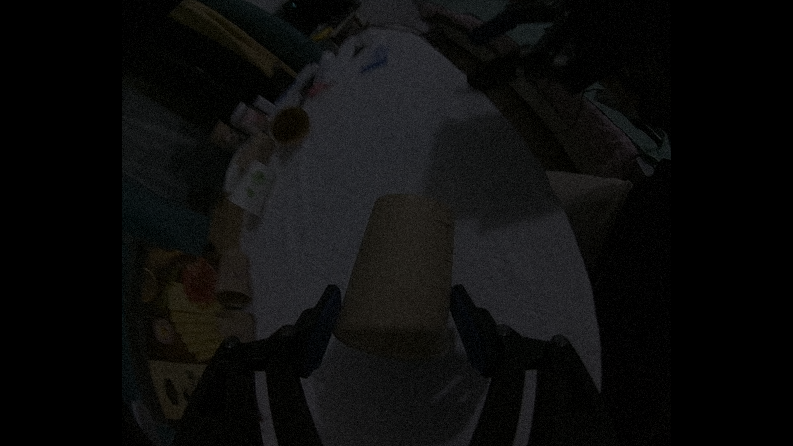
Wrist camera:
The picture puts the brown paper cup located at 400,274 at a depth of 3.9 in.
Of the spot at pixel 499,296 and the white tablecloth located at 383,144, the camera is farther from the white tablecloth located at 383,144.
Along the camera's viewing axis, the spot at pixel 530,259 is 5.0 in out.
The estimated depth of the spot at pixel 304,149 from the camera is 12.0 in.
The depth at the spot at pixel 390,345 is 3.4 in.
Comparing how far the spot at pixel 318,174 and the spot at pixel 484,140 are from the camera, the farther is the spot at pixel 318,174.
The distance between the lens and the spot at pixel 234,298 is 10.7 in.
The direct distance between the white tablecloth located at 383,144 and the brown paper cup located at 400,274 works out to 6.7 in.
